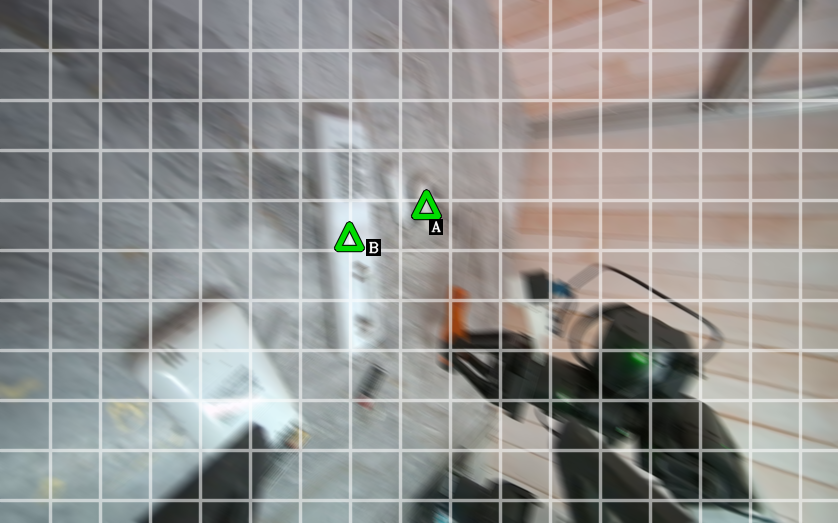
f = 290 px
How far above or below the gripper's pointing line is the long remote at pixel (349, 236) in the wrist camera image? 5 millimeters up
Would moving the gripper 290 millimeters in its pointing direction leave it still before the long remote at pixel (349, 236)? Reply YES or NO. NO
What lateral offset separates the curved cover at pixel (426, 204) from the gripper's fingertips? 24 millimeters to the right
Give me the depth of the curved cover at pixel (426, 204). 352 millimeters
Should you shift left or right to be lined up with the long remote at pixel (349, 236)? left
